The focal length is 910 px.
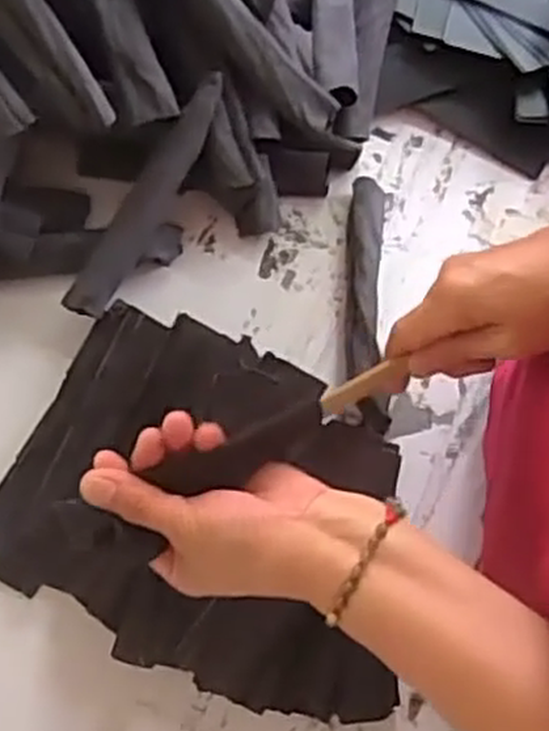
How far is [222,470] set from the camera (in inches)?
18.59

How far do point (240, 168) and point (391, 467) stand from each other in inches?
9.26

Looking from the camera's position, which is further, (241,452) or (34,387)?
(34,387)

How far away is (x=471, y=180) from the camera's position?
713mm

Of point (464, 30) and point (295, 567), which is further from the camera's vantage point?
point (464, 30)

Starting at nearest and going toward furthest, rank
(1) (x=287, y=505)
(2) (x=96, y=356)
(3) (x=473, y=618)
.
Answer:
(3) (x=473, y=618)
(1) (x=287, y=505)
(2) (x=96, y=356)

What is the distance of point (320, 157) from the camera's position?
683 mm

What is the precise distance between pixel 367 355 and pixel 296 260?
100 mm

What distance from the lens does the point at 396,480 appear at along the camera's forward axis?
64.2 centimetres

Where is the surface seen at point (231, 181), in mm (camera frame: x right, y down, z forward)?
(-31, -129, 645)

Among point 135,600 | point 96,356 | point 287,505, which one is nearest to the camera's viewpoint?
point 287,505

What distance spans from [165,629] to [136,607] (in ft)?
0.08

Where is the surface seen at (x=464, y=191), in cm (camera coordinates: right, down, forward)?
(14.6, -13.3, 71.1)

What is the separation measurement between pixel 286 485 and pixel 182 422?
63mm

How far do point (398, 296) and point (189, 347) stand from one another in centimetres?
16.5

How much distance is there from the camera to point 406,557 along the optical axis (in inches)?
17.03

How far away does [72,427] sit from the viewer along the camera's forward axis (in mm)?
613

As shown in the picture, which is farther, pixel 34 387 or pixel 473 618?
pixel 34 387

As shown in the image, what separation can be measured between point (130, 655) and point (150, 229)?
296 millimetres

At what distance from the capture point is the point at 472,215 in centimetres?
70.7

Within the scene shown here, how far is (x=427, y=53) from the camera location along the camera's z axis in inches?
27.65

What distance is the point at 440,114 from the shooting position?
0.72 meters

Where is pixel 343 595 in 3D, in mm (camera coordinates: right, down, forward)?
(33, 109, 425)
